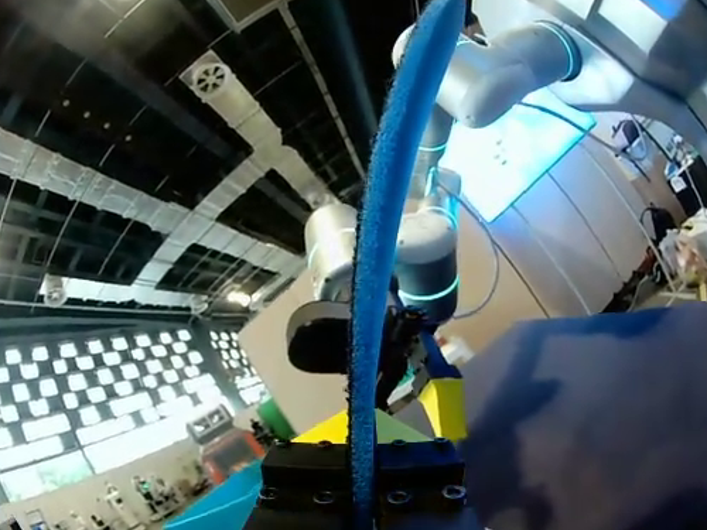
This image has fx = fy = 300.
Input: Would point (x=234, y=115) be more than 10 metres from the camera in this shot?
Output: no
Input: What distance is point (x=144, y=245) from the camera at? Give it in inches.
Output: Roughly 232.6 inches from the viewpoint.
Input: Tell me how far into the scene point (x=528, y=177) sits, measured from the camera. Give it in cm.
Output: It's 157.0 centimetres away.
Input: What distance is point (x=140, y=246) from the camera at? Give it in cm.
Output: It's 583.2 centimetres away.
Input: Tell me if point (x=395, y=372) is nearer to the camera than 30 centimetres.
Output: yes
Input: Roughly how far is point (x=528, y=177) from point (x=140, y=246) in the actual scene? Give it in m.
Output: 7.471 metres or so.
